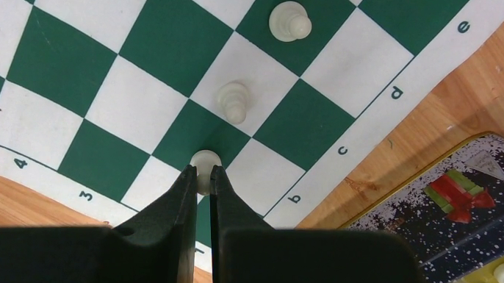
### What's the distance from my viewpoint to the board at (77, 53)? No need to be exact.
14 cm

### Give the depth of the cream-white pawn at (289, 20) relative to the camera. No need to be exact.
13 cm

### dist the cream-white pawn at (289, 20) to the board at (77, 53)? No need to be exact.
9 cm

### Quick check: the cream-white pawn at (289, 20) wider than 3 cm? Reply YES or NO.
NO

